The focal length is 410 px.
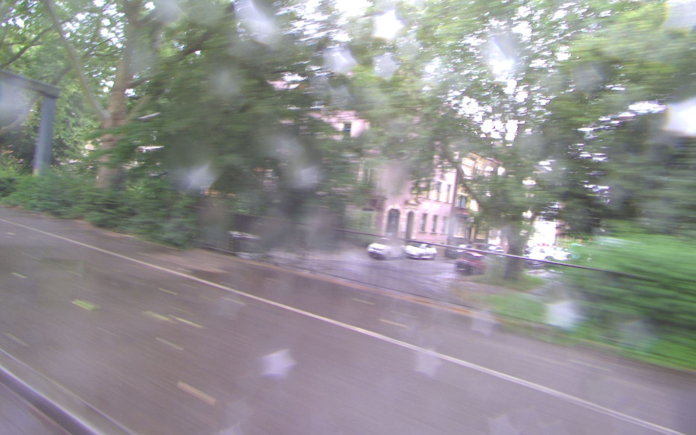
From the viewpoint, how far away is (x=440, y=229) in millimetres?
46662

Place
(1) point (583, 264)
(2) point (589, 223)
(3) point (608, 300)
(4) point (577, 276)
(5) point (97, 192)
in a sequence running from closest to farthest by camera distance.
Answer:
(3) point (608, 300) → (4) point (577, 276) → (1) point (583, 264) → (5) point (97, 192) → (2) point (589, 223)

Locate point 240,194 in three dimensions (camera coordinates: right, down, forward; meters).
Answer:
(-2.36, -0.49, 9.05)

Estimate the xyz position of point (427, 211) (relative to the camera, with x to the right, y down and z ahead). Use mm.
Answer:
(8717, -595, 44078)

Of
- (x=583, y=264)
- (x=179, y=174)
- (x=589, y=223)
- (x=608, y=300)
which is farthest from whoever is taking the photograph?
(x=589, y=223)

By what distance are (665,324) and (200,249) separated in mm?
9218

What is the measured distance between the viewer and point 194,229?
10074 mm

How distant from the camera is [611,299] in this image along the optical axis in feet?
17.7

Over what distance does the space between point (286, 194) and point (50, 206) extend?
354 inches

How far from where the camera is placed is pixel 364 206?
10049mm

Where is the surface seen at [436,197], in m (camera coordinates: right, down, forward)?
(10.24, -2.21, 46.22)

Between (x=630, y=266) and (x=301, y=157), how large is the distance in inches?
299

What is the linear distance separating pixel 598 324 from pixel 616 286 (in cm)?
56

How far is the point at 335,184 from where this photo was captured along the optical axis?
914 cm

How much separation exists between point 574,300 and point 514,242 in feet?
72.5

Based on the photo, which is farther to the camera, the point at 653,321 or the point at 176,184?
the point at 176,184

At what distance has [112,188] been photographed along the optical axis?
13.3 m

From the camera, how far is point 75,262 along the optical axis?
24.3 feet

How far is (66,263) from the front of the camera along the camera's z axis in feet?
23.7

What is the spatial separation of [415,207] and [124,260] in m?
35.4

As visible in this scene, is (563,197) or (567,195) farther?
(567,195)

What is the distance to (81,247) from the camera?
30.0ft

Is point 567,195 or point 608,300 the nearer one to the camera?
point 608,300
